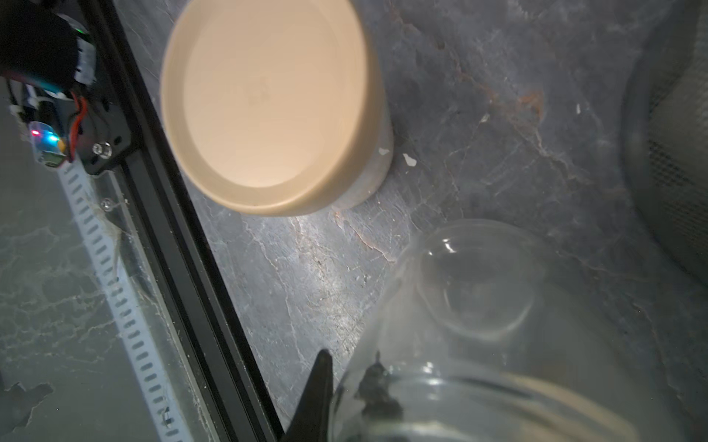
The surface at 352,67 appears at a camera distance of 76 mm.
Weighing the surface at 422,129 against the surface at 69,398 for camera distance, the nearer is the surface at 422,129.
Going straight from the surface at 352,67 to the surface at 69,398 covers 445 mm.
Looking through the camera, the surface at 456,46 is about 169 mm away.
